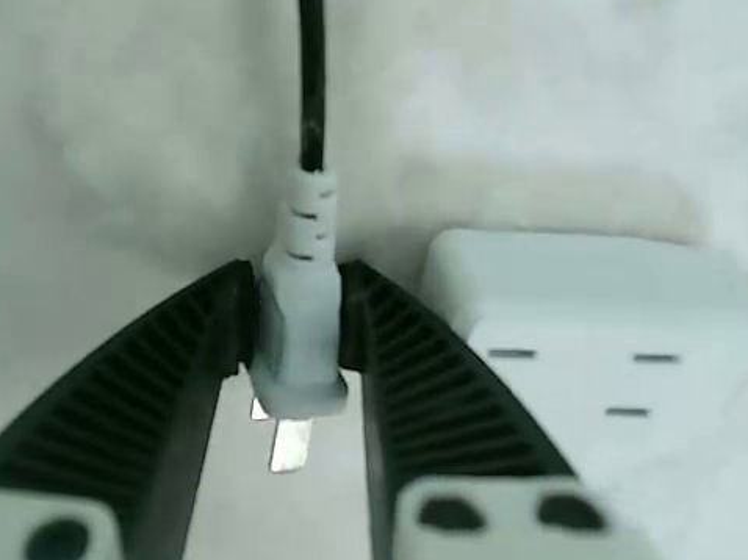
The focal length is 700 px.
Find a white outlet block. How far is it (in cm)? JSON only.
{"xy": [600, 308], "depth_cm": 10.4}
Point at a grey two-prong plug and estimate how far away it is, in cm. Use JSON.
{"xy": [299, 341], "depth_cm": 11.3}
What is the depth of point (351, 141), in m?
0.108
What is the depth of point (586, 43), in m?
0.099
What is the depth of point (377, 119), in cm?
10.6
